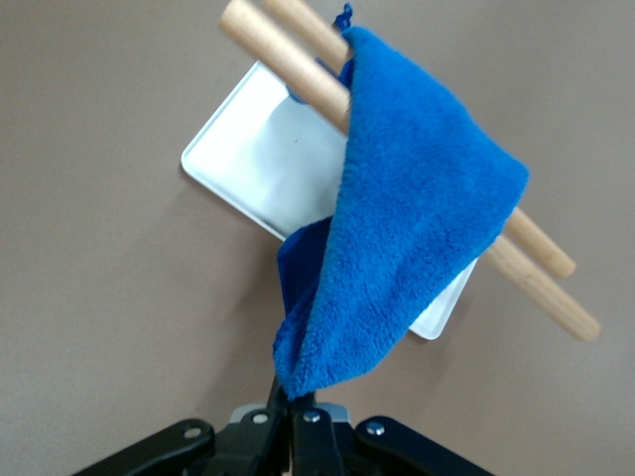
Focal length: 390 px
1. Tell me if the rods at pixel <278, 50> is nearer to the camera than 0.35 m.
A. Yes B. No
A
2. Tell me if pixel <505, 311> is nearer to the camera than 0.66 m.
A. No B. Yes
B
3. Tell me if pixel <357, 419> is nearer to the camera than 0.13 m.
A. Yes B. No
B
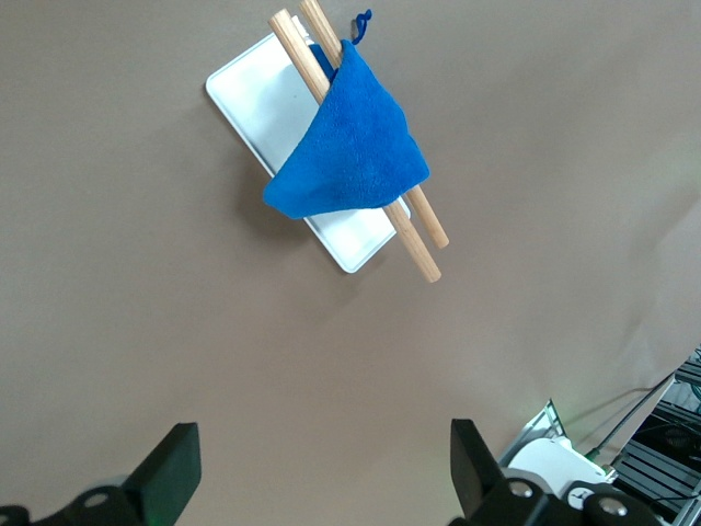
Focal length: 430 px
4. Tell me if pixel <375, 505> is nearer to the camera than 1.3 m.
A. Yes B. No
A
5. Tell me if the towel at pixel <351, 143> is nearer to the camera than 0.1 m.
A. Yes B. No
B
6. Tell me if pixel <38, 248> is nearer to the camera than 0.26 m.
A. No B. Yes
A
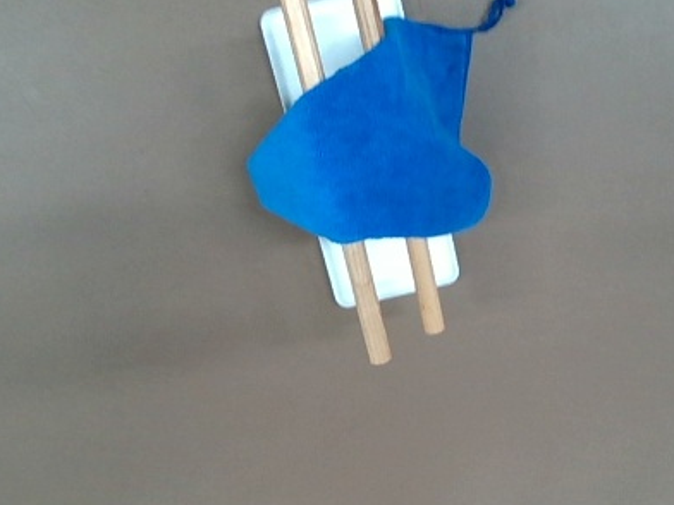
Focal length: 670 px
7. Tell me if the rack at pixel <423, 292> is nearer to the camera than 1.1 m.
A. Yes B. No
A
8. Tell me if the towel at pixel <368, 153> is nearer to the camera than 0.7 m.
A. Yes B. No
A
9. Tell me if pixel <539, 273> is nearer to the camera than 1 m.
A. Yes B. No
A
